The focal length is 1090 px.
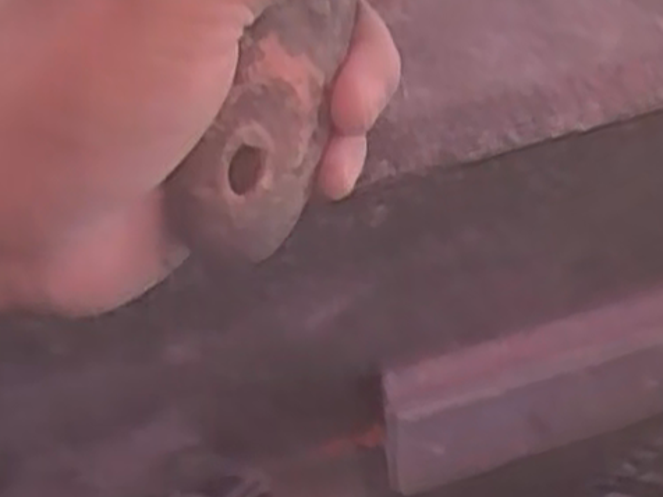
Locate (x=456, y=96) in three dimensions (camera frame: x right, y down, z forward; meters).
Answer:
(0.034, -0.041, 0.293)

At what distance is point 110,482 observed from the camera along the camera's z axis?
0.370m

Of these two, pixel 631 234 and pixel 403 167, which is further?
pixel 631 234

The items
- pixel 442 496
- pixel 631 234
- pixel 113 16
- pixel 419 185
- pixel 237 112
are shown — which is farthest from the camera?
pixel 442 496

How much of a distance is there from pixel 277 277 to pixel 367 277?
0.101 ft

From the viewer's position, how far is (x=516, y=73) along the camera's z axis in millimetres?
299

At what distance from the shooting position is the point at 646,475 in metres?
0.640

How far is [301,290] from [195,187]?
0.076 m

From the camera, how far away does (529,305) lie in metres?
0.357

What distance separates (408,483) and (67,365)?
14.9 centimetres

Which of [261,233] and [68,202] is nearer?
[68,202]

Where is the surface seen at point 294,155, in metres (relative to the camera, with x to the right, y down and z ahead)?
(-0.008, -0.021, 0.244)

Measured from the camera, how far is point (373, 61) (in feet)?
0.826

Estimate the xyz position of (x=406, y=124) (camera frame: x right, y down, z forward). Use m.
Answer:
(0.020, -0.033, 0.290)

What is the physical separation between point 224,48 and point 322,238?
0.260 feet

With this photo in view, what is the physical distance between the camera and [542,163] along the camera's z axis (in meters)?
0.295

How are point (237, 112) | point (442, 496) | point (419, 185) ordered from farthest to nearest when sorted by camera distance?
point (442, 496)
point (419, 185)
point (237, 112)

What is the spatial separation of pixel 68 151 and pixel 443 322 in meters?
0.170

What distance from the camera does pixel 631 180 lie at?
0.322 meters

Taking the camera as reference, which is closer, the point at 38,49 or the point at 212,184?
the point at 38,49

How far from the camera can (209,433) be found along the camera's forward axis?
0.364 m

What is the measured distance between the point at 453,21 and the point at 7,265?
5.49 inches

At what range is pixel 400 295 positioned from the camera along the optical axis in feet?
1.083
